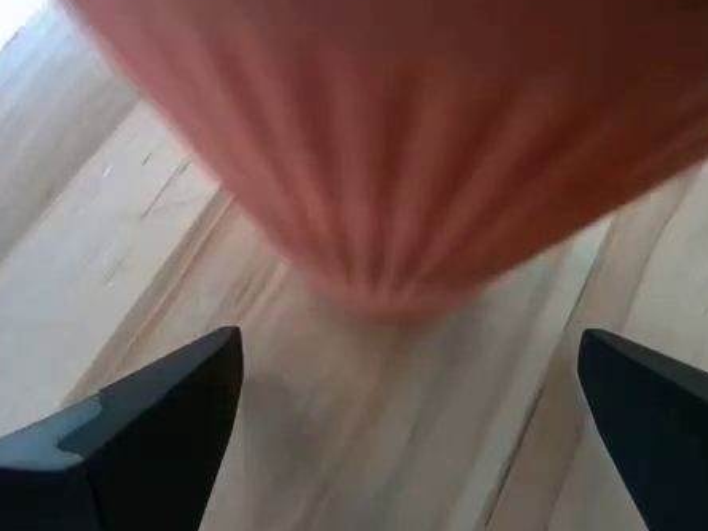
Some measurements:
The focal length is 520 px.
Operator: Tell me how far into the scene the surface at (27, 219) sits, measured from the camera.
Robot: 124 mm, roughly.
Operator: How far back from the lens is the surface at (517, 271)?
Robot: Around 128 mm.
Operator: Find the depth of the surface at (26, 283).
Robot: The depth is 120 mm.
Operator: How far is the surface at (179, 318) from where the picture was taken?
Robot: The surface at (179, 318) sits about 120 mm away.
Operator: From the surface at (27, 219), how far is the surface at (517, 271)?
Robot: Somewhere around 119 mm.
